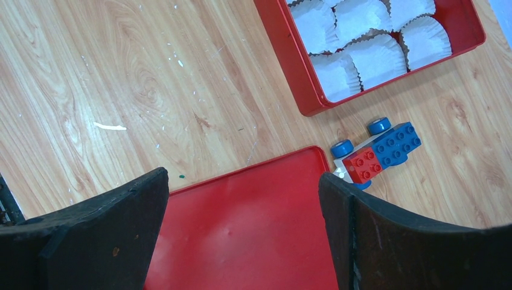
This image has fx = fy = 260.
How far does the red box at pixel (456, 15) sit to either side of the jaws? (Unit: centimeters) 28.2 cm to the right
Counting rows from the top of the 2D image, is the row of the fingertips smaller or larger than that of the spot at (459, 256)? smaller
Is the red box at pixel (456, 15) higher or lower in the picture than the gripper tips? higher
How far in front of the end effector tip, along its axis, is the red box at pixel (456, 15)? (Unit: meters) 0.279 m
